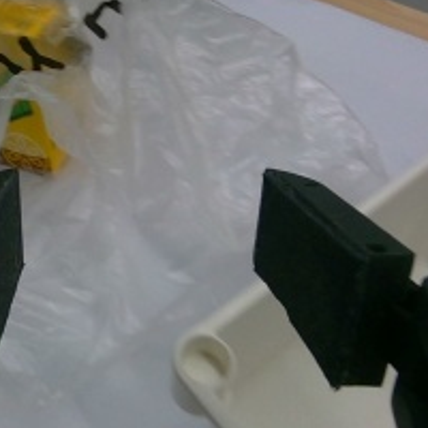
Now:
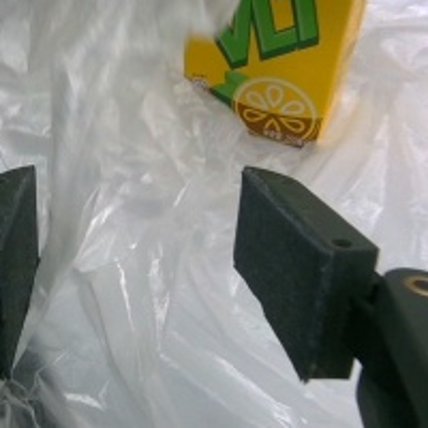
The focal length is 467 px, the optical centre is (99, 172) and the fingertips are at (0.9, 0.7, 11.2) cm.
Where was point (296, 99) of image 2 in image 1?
[32, 146]
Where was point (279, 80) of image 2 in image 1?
[21, 134]
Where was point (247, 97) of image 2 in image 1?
[6, 144]
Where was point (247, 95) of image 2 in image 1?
[6, 143]
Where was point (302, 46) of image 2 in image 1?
[26, 115]
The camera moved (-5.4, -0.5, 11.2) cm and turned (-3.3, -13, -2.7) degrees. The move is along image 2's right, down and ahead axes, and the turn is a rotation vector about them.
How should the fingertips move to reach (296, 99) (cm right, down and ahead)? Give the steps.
Match in image 1: (32, 146)
Lens distortion: small
Corrected for the turn = (32, 146) rotated by (3.3, 13, 2.7) degrees = (140, 118)
Shift in x = 140 − 296 = -156 px
Pixels from centre = 140 − 99 = 41 px
Depth = (focal length × move right − pixels from centre × move ahead) ÷ shift = (467 × (-5.4) − 41 × 11.2) ÷ (-156) = (-2521.8 − 459.2) ÷ (-156) = -2981 ÷ (-156) = 19.1 cm
Right of the camera = (x − centre x) × depth ÷ focal length = (296 − 99) × 19.1 ÷ 467 = 8.1 cm
Down from the camera = (y − centre y) × depth ÷ focal length = (99 − 172) × 19.1 ÷ 467 = -3.0 cm
From the fingertips = (right, down, depth) − fingertips = (8.1, -3.0, 19.1) − (0.9, 0.7, 11.2) = (7.2, -3.7, 7.9) cm
Is that point where the fingertips would close? no
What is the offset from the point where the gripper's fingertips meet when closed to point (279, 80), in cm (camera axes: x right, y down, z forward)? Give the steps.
Match in image 1: (21, 134)
Lens distortion: small
Corrected for the turn = (21, 134) rotated by (3.3, 13, 2.7) degrees = (130, 106)
Shift in x = 130 − 279 = -149 px
Pixels from centre = 130 − 99 = 31 px
Depth = (focal length × move right − pixels from centre × move ahead) ÷ shift = (467 × (-5.4) − 31 × 11.2) ÷ (-149) = (-2521.8 − 347.2) ÷ (-149) = -2869 ÷ (-149) = 19.3 cm
Right of the camera = (x − centre x) × depth ÷ focal length = (279 − 99) × 19.3 ÷ 467 = 7.4 cm
Down from the camera = (y − centre y) × depth ÷ focal length = (80 − 172) × 19.3 ÷ 467 = -3.8 cm
From the fingertips = (right, down, depth) − fingertips = (7.4, -3.8, 19.3) − (0.9, 0.7, 11.2) = (6.5, -4.5, 8.1) cm
Is that point where the fingertips would close? no
